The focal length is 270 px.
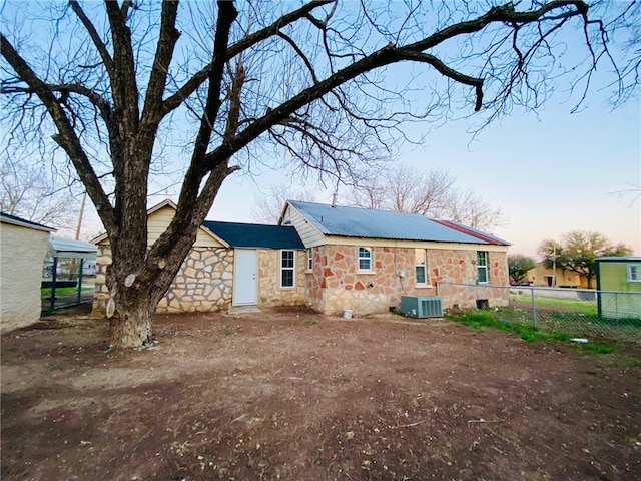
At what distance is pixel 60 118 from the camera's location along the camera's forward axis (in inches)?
195

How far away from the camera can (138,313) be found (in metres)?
5.29

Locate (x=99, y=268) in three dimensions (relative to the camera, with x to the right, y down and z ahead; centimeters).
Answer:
(-749, 93, 911)

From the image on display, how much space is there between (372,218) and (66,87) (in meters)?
11.0

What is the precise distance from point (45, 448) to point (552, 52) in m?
7.78

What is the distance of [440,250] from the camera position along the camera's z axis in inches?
467

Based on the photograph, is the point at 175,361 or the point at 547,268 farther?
the point at 547,268

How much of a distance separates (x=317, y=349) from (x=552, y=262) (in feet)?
151

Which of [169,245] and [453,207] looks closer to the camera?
[169,245]

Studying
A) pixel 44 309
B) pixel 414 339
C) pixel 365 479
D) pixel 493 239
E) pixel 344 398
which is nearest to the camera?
pixel 365 479

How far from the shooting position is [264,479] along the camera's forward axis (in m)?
2.12

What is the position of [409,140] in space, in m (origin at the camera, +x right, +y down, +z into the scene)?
(1.78, -2.00, 5.38)

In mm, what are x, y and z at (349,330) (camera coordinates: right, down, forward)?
(789, 2477, 7422)

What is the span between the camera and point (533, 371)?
4570mm

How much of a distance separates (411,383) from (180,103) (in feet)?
20.5

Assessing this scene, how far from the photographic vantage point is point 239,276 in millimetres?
10820

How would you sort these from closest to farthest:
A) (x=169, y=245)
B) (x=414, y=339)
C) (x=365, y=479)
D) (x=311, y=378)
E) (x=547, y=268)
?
(x=365, y=479)
(x=311, y=378)
(x=169, y=245)
(x=414, y=339)
(x=547, y=268)

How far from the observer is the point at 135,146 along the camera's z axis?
16.2ft

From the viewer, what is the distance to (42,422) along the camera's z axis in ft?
9.33

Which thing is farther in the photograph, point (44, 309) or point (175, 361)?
point (44, 309)

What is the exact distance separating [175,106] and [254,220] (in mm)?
24795

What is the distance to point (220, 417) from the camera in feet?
9.84

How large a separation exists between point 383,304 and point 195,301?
7.10 metres
